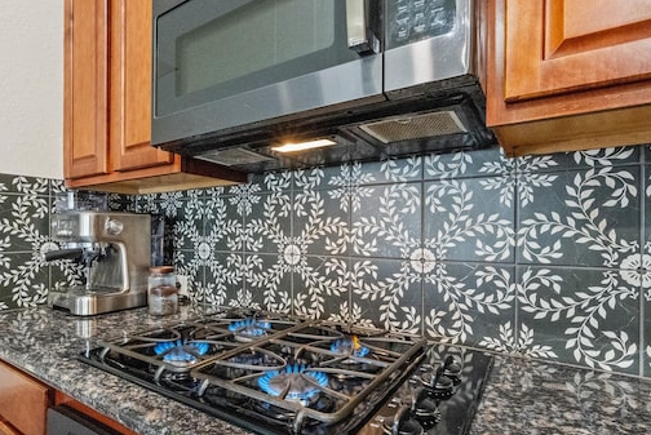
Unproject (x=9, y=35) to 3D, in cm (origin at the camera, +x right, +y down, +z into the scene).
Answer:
(-106, -61, 126)

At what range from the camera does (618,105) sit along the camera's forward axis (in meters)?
0.53

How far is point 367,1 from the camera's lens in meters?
0.61

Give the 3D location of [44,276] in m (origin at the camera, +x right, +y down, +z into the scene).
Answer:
(-1.00, 0.21, 1.32)

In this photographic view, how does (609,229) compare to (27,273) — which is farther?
(27,273)

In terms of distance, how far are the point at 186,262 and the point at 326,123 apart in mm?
881

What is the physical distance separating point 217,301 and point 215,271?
0.33 feet

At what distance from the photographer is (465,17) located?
1.86ft

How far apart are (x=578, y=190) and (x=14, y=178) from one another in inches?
63.0

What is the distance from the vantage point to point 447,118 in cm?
73

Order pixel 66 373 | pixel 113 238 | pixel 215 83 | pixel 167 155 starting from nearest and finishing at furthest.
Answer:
pixel 66 373, pixel 215 83, pixel 167 155, pixel 113 238

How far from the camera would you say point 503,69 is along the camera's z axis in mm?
595

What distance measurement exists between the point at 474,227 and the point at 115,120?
3.41 ft

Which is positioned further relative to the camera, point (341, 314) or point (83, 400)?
point (341, 314)

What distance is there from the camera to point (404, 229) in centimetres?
99

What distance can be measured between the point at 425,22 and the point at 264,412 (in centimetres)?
61

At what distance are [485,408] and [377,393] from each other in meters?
0.16

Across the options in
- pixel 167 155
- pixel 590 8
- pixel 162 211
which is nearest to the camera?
pixel 590 8

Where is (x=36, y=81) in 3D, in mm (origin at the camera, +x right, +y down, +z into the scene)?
(-1010, -473, 1315)

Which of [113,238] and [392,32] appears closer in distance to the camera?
[392,32]

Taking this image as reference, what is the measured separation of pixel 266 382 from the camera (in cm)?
63

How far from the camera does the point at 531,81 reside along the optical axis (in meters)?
0.57

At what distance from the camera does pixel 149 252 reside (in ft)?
4.41
